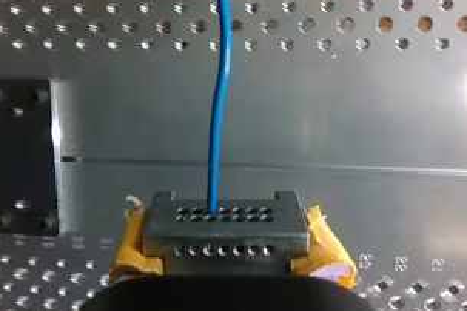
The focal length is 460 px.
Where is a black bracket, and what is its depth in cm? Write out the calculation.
Pixel: (20, 150)
Endpoints: (19, 80), (22, 232)
Span in the image = √((22 - 19)² + (232 - 80)²) = 152 px
True span ≈ 9.7 cm
Distance from the camera = focal length · true span / span in the image = 460 · 9.7 / 152 = 29.4 cm
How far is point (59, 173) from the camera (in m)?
0.291
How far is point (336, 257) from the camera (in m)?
0.123
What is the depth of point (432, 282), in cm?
27.1
